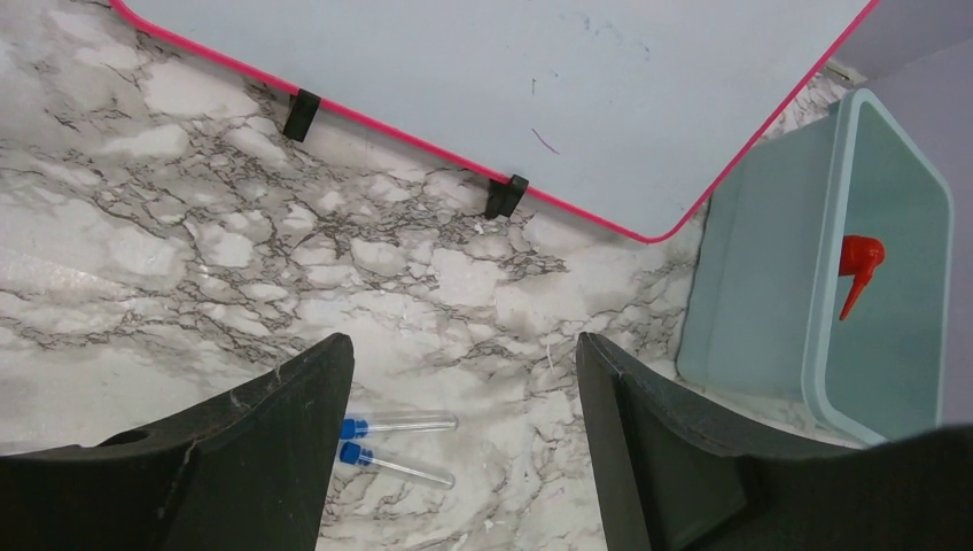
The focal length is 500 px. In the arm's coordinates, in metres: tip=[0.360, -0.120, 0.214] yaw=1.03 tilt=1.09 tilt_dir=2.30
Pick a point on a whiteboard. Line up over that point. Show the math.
Whiteboard: pixel (606, 98)
Spot straight below the gripper: (321, 347)
Error right in the image ≈ 0.159 m
Error up in the image ≈ 0.168 m
Image right, in the arm's axes = (cos(yaw), sin(yaw)) = (cos(1.03), sin(1.03)) = (0.515, 0.857)
Image up, in the arm's axes = (-sin(yaw), cos(yaw)) = (-0.857, 0.515)
Move = error right × image right + error up × image up = 0.159 × (0.515, 0.857) + 0.168 × (-0.857, 0.515) = (-0.062, 0.223) m
Goal = tip + move = (0.360, -0.120) + (-0.062, 0.223) = (0.298, 0.103) m
Length of the move = √((-0.062)² + 0.223²) = 0.231 m
Lined up before the move (within 0.02 m)? 0.231 ≥ 0.02, so no
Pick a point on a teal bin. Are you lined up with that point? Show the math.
Teal bin: pixel (839, 180)
Spot straight below the gripper: (321, 347)
Error right in the image ≈ 0.357 m
Error up in the image ≈ 0.130 m
Image right, in the arm's axes = (cos(yaw), sin(yaw)) = (cos(1.03), sin(1.03)) = (0.515, 0.857)
Image up, in the arm's axes = (-sin(yaw), cos(yaw)) = (-0.857, 0.515)
Move = error right × image right + error up × image up = 0.357 × (0.515, 0.857) + 0.130 × (-0.857, 0.515) = (0.072, 0.373) m
Goal = tip + move = (0.360, -0.120) + (0.072, 0.373) = (0.432, 0.253) m
Length of the move = √(0.072² + 0.373²) = 0.380 m
Lined up (within 0.02 m)? 0.380 ≥ 0.02, so no
